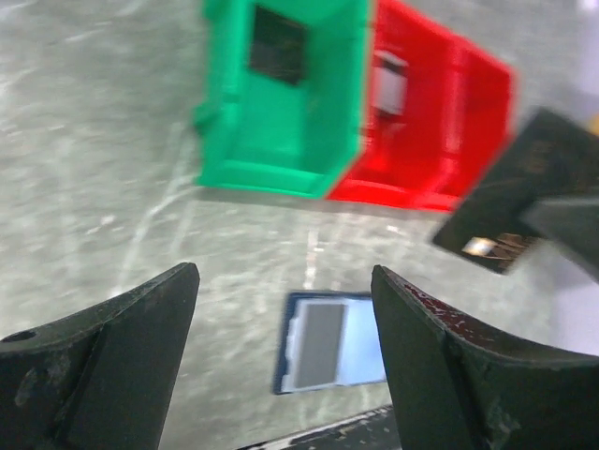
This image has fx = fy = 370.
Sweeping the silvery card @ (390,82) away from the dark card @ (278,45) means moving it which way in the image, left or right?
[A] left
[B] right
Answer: [B]
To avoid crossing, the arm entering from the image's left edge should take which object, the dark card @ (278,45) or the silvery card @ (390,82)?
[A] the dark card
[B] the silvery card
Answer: [A]
